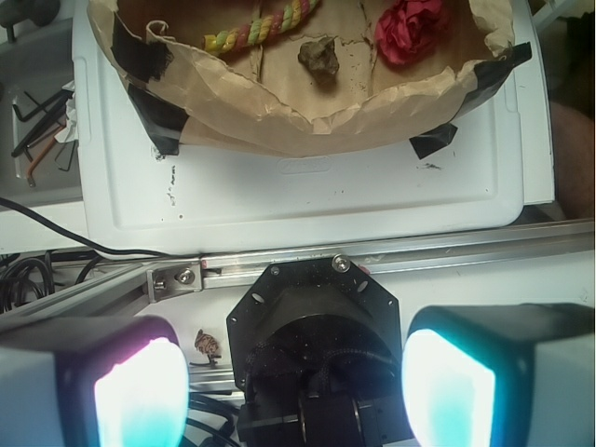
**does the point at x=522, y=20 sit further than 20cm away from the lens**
yes

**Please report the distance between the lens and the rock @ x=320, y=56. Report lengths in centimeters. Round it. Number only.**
25

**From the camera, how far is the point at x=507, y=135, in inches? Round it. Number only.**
11

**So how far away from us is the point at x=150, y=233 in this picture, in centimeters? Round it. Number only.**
29

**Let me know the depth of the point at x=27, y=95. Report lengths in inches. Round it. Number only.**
15

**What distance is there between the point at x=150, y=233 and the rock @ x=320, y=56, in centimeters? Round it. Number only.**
22

